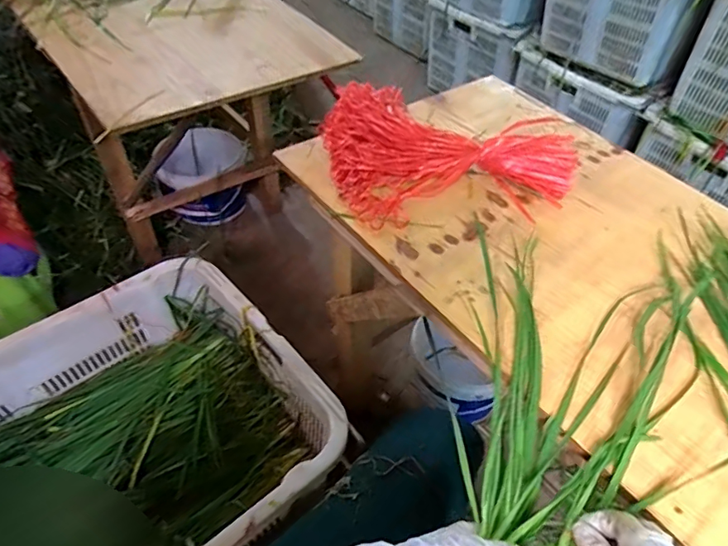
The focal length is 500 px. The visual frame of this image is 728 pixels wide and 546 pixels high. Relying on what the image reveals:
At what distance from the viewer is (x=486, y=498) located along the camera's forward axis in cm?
40.1

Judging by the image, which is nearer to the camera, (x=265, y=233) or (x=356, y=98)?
(x=356, y=98)

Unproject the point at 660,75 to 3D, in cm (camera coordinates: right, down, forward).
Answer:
(90.0, -59.8, 145.8)

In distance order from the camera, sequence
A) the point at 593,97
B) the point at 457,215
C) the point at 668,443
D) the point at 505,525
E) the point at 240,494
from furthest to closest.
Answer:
the point at 593,97
the point at 240,494
the point at 457,215
the point at 668,443
the point at 505,525

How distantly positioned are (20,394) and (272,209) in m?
0.901

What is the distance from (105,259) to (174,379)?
2.154ft

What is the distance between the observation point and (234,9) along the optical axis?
1.067m

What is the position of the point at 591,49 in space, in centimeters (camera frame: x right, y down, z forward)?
(72.5, -71.3, 154.7)

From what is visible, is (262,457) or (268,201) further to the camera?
(268,201)

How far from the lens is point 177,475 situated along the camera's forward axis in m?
0.793

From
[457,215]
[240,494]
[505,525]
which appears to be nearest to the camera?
[505,525]

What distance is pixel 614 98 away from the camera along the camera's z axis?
5.041 feet

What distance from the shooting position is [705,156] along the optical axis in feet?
4.338

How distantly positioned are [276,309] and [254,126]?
51.2 cm

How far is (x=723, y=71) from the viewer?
1250 millimetres

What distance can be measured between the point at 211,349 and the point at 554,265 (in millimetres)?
637

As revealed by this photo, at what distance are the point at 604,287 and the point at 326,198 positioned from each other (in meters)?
0.370

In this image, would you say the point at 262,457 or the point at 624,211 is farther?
the point at 262,457

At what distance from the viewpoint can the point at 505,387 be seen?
0.464m

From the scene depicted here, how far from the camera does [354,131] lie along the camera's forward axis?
0.662m

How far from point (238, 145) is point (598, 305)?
1.453 meters

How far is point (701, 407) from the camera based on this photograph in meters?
0.454

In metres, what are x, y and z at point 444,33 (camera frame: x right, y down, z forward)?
(0.336, -0.989, 2.044)
